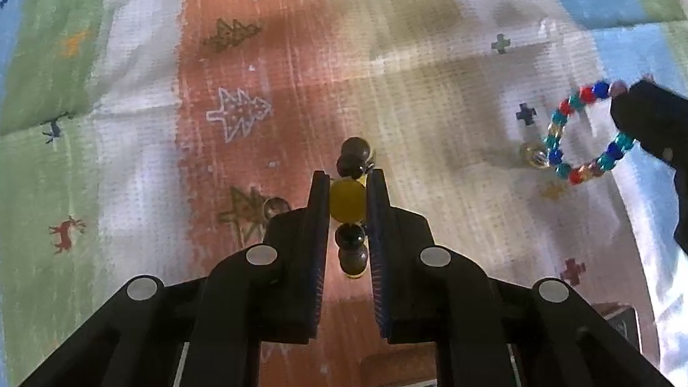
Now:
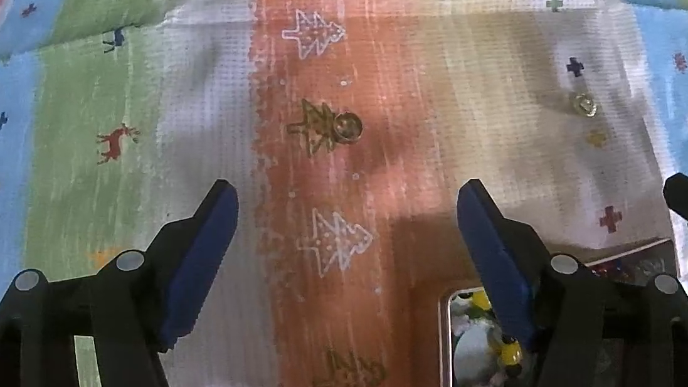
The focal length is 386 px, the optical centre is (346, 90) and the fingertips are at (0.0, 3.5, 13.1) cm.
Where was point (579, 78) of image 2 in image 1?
[531, 126]
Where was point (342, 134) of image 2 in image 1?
[273, 219]
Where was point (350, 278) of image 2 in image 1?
[294, 362]
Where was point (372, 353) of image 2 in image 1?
out of view
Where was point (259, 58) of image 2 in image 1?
[185, 144]
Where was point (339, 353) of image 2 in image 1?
out of view
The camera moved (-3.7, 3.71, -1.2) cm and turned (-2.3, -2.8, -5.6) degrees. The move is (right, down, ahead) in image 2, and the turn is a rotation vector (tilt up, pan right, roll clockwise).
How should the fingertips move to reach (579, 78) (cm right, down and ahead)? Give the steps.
Same point in image 1: (531, 126)
Lens distortion: too large to triangulate
Estimated depth: about 25.2 cm
Right of the camera: about 17.5 cm
Down from the camera: about -0.9 cm
From the fingertips = (right, down, depth) - fingertips = (17.5, -0.9, 25.2) - (0.0, 3.5, 13.1) = (17.5, -4.4, 12.1) cm
Would the fingertips close on that exact spot? no
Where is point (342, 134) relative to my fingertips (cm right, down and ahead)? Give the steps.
Same point in image 1: (273, 219)
Lens distortion: too large to triangulate
Estimated depth: about 23.3 cm
Right of the camera = (x - centre x) * depth / focal length = (342 - 346) * 23.3 / 386 = -0.2 cm
Down from the camera = (y - centre y) * depth / focal length = (134 - 90) * 23.3 / 386 = 2.7 cm
From the fingertips = (right, down, depth) - fingertips = (-0.2, 2.7, 23.3) - (0.0, 3.5, 13.1) = (-0.2, -0.8, 10.2) cm
Would the fingertips close on that exact spot? no
